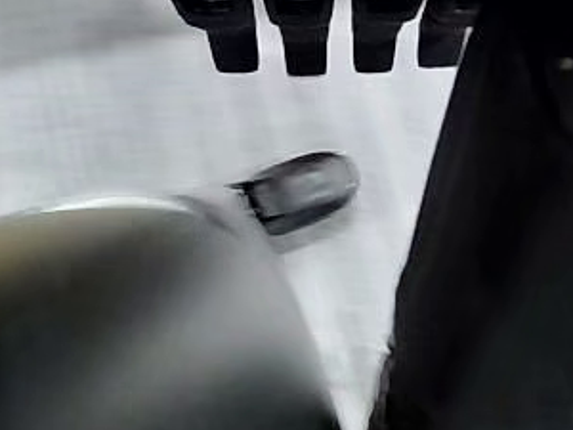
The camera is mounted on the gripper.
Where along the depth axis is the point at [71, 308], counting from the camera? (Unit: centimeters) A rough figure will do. 9
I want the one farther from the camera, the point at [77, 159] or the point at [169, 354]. point at [77, 159]
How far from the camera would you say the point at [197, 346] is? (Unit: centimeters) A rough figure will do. 10
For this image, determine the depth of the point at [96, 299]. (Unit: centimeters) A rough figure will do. 10
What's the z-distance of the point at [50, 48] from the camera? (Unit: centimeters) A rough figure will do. 68
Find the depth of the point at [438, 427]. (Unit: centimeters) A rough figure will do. 7
